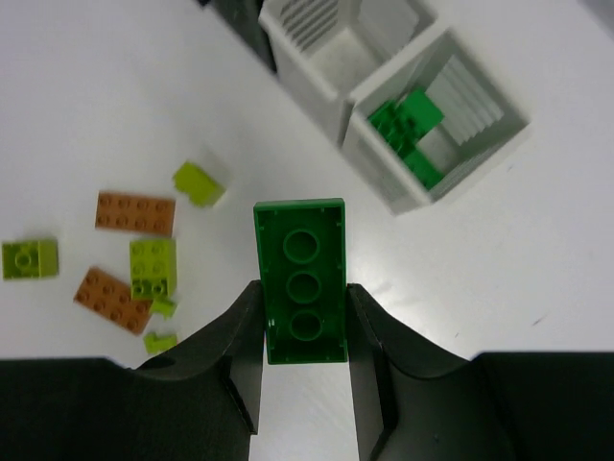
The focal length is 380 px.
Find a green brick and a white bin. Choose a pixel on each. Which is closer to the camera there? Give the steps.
Green brick: at (299, 232), depth ≈ 13.2 cm
White bin: at (478, 129), depth ≈ 26.8 cm
Depths: 13.2 < 26.8
Closer to the camera: green brick
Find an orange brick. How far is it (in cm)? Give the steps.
Location: (106, 295)
Opposite edges: (82, 282), (148, 318)
Apparent size = √((148 - 82)² + (318 - 282)²) = 75 px
Actual size ≈ 6.4 cm
Distance = focal length · actual size / apparent size = 380 · 6.4 / 75 = 32.4 cm
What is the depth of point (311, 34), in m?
0.292
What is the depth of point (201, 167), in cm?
32.4
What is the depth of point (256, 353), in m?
0.111
